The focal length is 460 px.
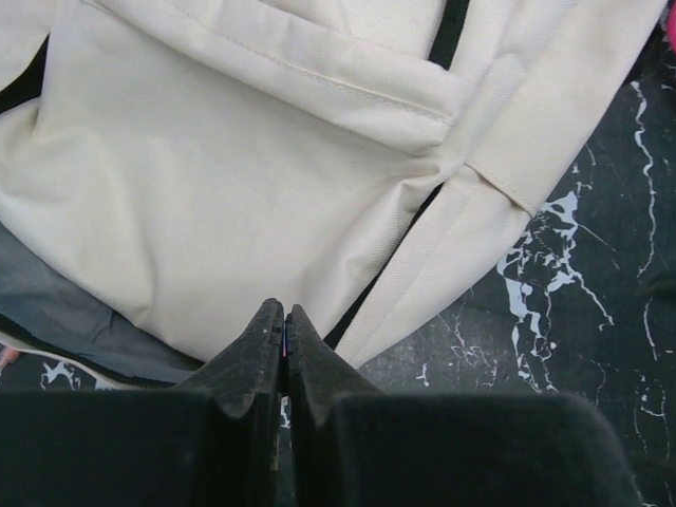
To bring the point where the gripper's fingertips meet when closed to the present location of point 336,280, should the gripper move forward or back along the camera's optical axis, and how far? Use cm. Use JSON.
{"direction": "forward", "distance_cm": 7.5}

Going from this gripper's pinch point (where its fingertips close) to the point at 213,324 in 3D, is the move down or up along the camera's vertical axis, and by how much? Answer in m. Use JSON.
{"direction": "down", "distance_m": 0.021}

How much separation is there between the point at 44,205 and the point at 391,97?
0.645 ft

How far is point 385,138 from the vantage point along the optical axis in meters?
0.22

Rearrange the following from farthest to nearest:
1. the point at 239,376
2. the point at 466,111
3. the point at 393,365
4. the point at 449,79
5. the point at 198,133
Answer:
1. the point at 393,365
2. the point at 198,133
3. the point at 466,111
4. the point at 449,79
5. the point at 239,376

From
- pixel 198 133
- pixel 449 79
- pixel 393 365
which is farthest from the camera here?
pixel 393 365

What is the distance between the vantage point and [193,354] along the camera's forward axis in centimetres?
25.3

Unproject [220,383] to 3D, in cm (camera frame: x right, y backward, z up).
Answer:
(-2.1, -7.9, -2.3)

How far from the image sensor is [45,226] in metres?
0.24

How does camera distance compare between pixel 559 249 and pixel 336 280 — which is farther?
pixel 559 249

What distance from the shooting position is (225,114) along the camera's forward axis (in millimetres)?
251

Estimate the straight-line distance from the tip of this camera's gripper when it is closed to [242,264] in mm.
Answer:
110

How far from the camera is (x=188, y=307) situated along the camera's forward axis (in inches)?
9.83

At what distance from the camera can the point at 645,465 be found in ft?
1.11

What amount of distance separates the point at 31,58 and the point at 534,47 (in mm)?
283

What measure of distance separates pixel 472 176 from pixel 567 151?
2.21 inches

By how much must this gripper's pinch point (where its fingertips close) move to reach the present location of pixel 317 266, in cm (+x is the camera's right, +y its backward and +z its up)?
(0.6, -9.6, 1.2)

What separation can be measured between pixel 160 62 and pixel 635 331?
1.168 feet

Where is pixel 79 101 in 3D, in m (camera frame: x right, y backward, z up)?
(-0.158, -0.264, 0.093)

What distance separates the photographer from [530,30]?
0.754 ft

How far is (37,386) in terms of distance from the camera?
0.30 meters

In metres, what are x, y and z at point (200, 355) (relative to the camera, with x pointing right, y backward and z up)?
(-0.079, -0.253, -0.058)

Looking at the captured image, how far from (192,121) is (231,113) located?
0.087ft

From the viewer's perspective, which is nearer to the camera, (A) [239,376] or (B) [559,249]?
(A) [239,376]

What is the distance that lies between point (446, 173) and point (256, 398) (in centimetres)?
18.3

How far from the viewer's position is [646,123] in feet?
1.09

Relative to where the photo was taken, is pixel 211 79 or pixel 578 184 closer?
pixel 211 79
